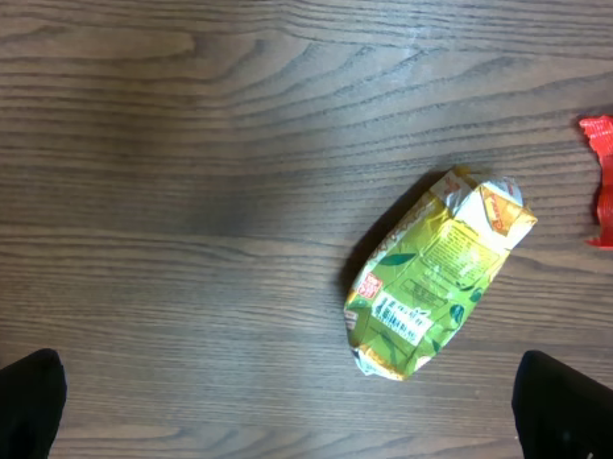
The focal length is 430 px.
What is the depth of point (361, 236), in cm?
28.6
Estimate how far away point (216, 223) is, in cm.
28.3
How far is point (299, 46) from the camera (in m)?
0.25
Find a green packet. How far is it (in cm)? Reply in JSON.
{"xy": [431, 268], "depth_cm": 24.5}
